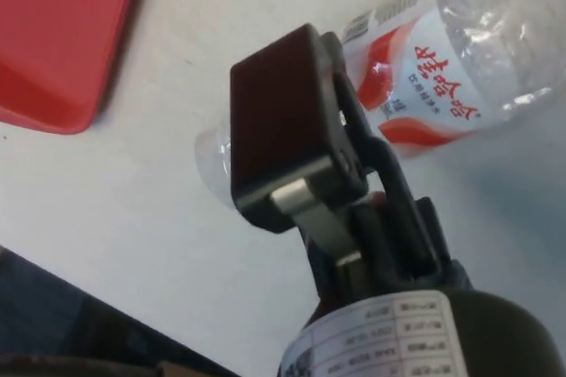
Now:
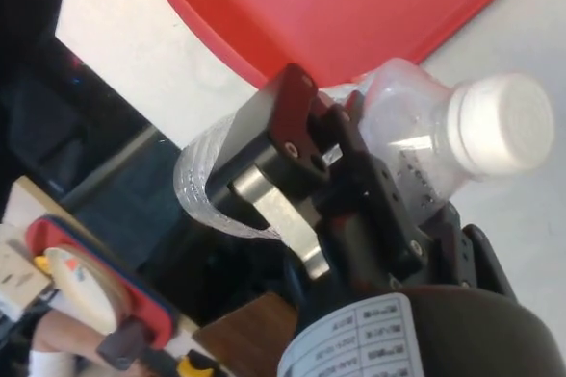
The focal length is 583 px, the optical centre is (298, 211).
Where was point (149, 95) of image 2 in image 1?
out of view
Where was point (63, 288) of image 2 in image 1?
out of view
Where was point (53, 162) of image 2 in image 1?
out of view
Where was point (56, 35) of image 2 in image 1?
out of view
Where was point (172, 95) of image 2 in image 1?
out of view
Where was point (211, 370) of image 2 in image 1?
out of view
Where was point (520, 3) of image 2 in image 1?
out of view
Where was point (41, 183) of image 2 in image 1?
out of view
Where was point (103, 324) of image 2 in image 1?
out of view
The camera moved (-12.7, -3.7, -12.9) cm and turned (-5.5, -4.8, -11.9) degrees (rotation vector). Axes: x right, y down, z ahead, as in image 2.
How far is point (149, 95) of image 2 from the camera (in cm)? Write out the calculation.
In image 1: out of view, so can't triangulate
Estimated depth ≈ 65.9 cm
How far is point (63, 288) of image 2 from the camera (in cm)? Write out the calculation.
In image 1: out of view, so can't triangulate
Estimated depth ≈ 135.9 cm
